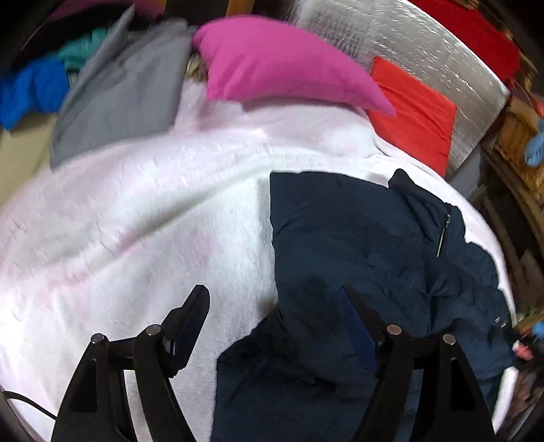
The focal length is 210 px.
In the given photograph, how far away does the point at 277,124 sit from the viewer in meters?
0.369

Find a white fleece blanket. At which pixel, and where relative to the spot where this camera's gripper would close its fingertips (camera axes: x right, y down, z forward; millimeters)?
(143,218), offset (-134, -51, 60)

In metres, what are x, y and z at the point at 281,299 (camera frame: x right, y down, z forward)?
(0.007, 0.048, 0.147)

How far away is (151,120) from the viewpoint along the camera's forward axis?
0.287 metres

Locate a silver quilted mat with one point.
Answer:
(425, 58)

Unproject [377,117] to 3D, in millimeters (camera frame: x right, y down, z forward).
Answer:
(339, -373, 536)

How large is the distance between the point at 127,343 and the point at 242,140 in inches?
13.56

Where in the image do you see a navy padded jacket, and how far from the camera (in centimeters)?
(367, 245), 18.2 centimeters

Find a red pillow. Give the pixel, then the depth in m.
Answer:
(415, 112), 0.518 m

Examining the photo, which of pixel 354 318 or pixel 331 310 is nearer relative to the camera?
pixel 354 318

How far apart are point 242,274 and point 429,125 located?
809 mm

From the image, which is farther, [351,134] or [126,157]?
[351,134]

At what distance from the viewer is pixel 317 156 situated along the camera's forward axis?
1.134ft

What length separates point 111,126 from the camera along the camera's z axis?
24.6cm

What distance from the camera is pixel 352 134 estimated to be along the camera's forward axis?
1.274 ft

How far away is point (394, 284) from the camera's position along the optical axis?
0.157 metres

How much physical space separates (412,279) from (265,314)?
0.143m

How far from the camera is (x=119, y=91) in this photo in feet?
0.781

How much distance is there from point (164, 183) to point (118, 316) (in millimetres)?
163

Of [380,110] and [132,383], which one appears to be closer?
[132,383]

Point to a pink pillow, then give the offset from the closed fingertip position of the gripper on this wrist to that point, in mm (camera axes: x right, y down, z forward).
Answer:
(282,65), offset (17, -278, 101)

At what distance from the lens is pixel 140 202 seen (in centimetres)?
20.3
